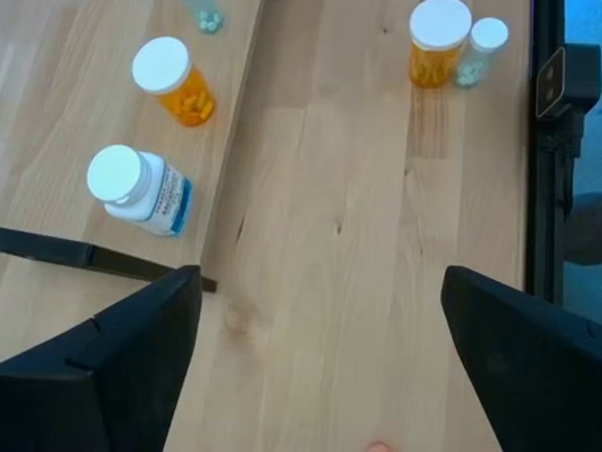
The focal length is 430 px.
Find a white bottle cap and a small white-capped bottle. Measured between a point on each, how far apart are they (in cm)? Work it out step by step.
White bottle cap: at (440, 19), depth ≈ 32.9 cm
Small white-capped bottle: at (491, 33), depth ≈ 32.2 cm
Offset across the image ≈ 3.8 cm
Depth offset = 32.9 − 32.2 = 0.7 cm
Total distance = √(offset across the image² + depth offset²) = √(3.8² + 0.7²) = 3.9 cm
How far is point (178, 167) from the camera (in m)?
0.367
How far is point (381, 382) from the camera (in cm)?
33.4
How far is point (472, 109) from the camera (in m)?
0.375
